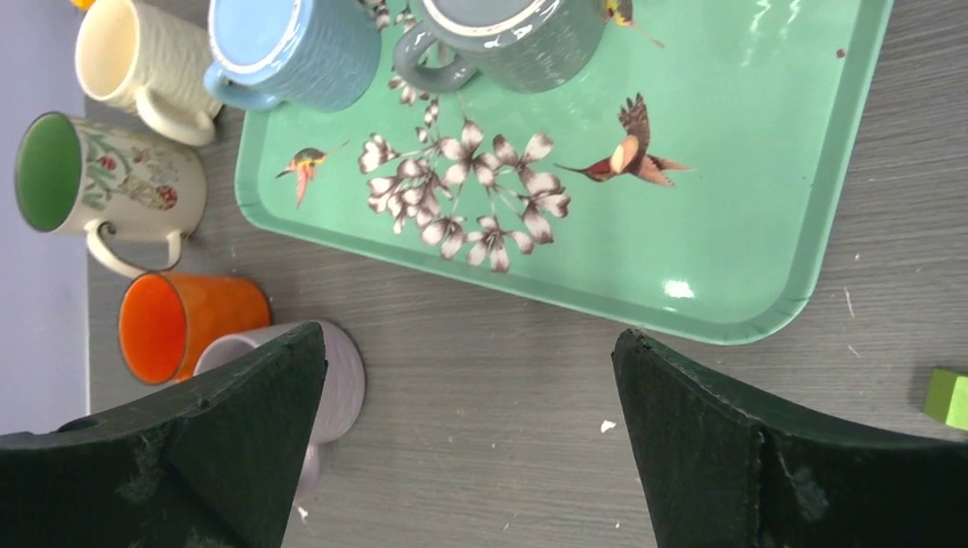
(1) If the picture stays fixed, which way must the frame move to put the mug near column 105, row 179 in the centre, right or left?
Solution: left
(2) Would the handle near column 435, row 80 have to shift right in the image to move horizontally toward the mug?
Solution: no
